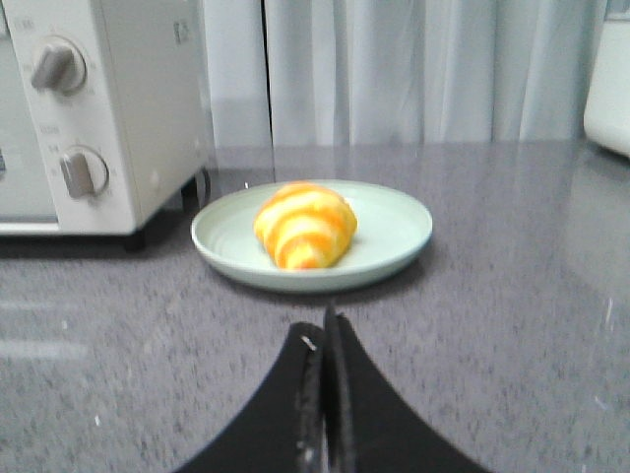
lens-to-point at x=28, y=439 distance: 23.1 centimeters
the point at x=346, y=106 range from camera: 74.4 centimeters
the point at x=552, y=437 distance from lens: 22.2 centimeters
